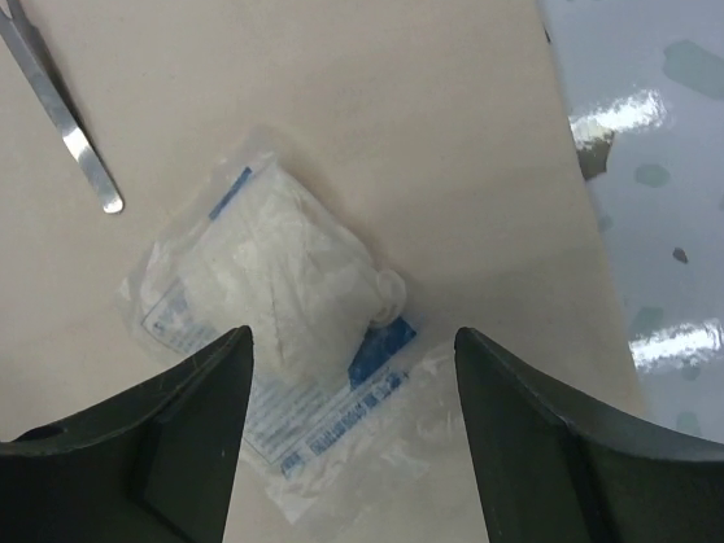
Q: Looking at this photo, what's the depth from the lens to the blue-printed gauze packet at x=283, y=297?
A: 17 cm
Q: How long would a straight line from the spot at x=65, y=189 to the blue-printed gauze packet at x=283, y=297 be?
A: 11 cm
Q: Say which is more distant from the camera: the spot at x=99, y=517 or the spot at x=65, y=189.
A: The spot at x=65, y=189
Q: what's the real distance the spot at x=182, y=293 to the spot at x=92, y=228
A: 5 cm
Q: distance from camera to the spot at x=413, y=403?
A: 18 cm
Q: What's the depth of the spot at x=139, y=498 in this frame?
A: 7 cm
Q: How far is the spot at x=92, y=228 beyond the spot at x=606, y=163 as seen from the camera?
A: 5 cm
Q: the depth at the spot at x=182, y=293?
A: 20 cm
